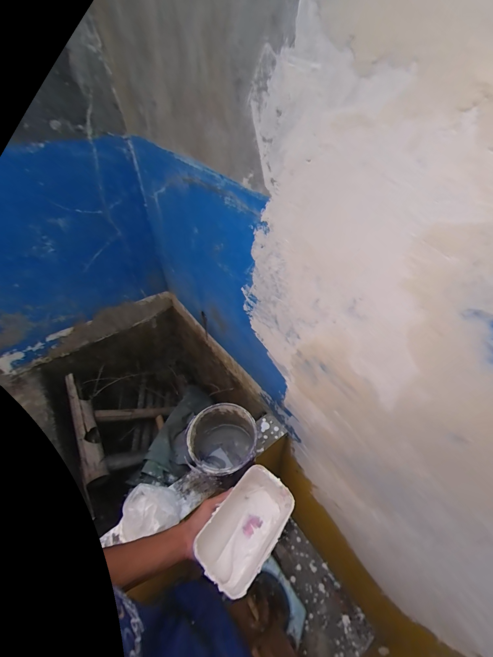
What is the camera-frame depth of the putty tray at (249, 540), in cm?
50.9
